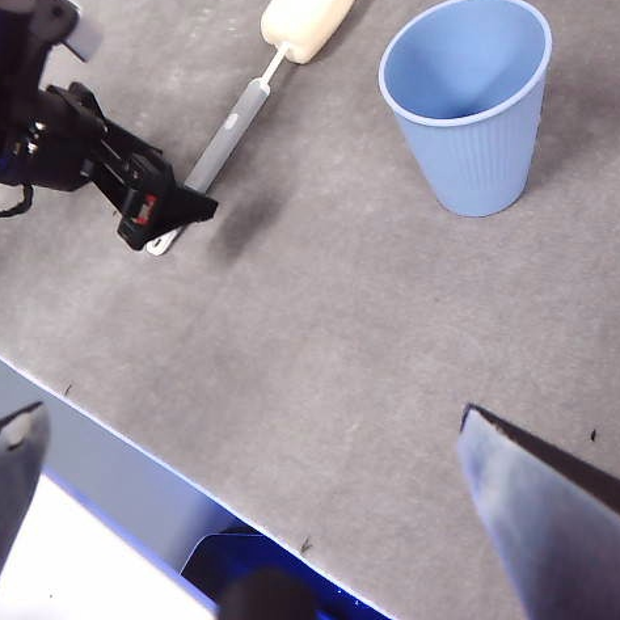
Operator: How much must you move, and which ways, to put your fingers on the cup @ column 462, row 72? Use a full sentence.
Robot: The arm brings its fingertips to the cup @ column 462, row 72 by translating the gripper 12.0 centimetres right, 7.3 centimetres up and 25.9 centimetres forward.
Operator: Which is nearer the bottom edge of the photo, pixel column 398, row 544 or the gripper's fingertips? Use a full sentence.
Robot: Pixel column 398, row 544 is closer to the bottom edge than the gripper's fingertips.
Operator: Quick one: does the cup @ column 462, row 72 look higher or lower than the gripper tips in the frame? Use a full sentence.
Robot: In the frame, the cup @ column 462, row 72 appears higher than the gripper tips.
